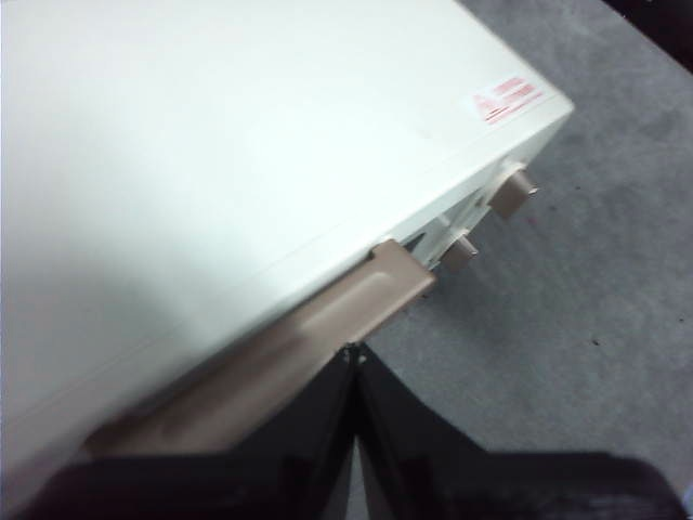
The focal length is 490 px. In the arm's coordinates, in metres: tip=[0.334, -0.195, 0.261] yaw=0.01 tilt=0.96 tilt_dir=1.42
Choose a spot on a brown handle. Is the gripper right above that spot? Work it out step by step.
Brown handle: at (265, 371)
Going straight down, the gripper lands at: (331, 422)
Offset right in the image ≈ -0.022 m
Offset up in the image ≈ 0.017 m
Image right, in the arm's axes = (cos(yaw), sin(yaw)) = (cos(0.01), sin(0.01)) = (1.000, 0.010)
Image up, in the arm's axes = (-sin(yaw), cos(yaw)) = (-0.010, 1.000)
Move = offset right × image right + offset up × image up = -0.022 × (1.000, 0.010) + 0.017 × (-0.010, 1.000) = (-0.022, 0.017) m
New position = tip + move = (0.334, -0.195) + (-0.022, 0.017) = (0.312, -0.178) m
Length of the move = √((-0.022)² + 0.017²) = 0.028 m
Lined up (within 0.02 m)? 0.028 ≥ 0.02, so no
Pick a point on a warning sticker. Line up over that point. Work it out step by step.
Warning sticker: at (506, 96)
Going straight down, the gripper lands at: (331, 422)
Offset right in the image ≈ 0.089 m
Offset up in the image ≈ 0.171 m
Image right, in the arm's axes = (cos(yaw), sin(yaw)) = (cos(0.01), sin(0.01)) = (1.000, 0.010)
Image up, in the arm's axes = (-sin(yaw), cos(yaw)) = (-0.010, 1.000)
Move = offset right × image right + offset up × image up = 0.089 × (1.000, 0.010) + 0.171 × (-0.010, 1.000) = (0.087, 0.172) m
New position = tip + move = (0.334, -0.195) + (0.087, 0.172) = (0.421, -0.023) m
Length of the move = √(0.087² + 0.172²) = 0.193 m
Lined up to begin with (within 0.02 m)? 0.193 ≥ 0.02, so no
